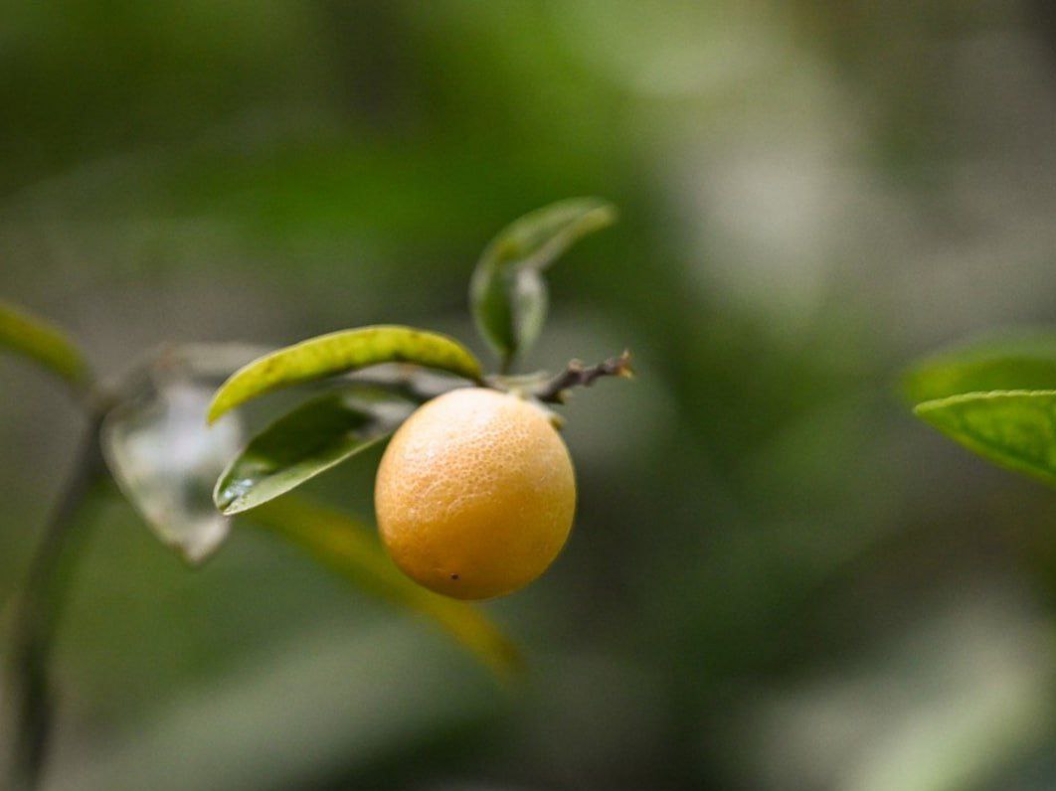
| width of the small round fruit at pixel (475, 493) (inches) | 1.1 |
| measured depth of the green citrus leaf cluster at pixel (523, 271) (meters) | 0.273 |
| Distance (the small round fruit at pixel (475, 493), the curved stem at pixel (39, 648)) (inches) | 5.0 |
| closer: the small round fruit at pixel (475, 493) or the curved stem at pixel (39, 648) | small round fruit |
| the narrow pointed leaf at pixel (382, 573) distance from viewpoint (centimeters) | 32.2 |
